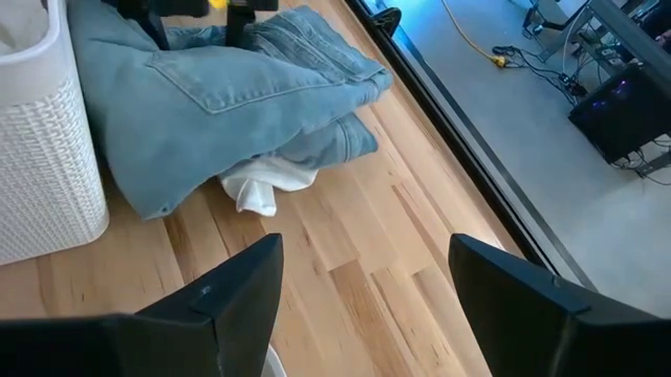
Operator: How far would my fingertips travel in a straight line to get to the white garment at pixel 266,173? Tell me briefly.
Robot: Distance is 25.7 cm.
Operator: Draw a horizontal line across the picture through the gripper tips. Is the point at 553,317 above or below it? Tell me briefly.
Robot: The point at 553,317 appears below the gripper tips in the picture.
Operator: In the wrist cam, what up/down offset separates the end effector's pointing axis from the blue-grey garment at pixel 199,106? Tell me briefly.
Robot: A correction of 2.2 cm up.
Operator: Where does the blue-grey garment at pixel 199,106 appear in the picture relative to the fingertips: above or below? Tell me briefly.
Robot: In the picture, the blue-grey garment at pixel 199,106 is above the fingertips.
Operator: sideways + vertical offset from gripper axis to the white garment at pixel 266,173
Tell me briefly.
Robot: You'd move 8.8 cm left and 5.2 cm down.
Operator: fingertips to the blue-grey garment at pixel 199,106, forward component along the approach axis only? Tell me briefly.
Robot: 18.3 cm or so.
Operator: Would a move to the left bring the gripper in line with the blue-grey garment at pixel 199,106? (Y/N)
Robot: Y
